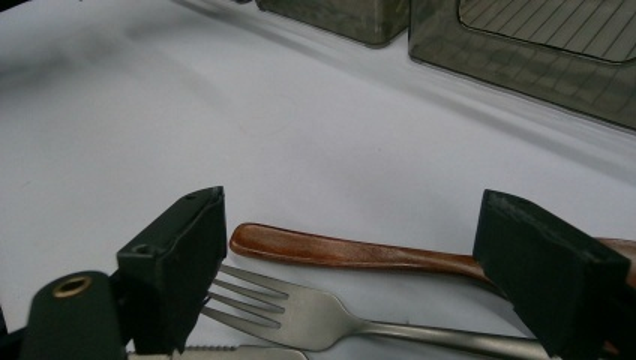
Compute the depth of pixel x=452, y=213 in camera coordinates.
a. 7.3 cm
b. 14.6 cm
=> b
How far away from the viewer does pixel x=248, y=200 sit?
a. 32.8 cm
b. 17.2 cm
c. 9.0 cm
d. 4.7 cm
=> b
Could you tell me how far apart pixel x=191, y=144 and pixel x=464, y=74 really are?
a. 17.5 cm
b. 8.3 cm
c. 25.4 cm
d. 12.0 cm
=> a
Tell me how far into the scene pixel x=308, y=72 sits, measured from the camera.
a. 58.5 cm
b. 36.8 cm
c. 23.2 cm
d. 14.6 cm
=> c
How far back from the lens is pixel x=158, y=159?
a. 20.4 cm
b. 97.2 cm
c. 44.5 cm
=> a
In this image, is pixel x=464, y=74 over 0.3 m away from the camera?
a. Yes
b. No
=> b
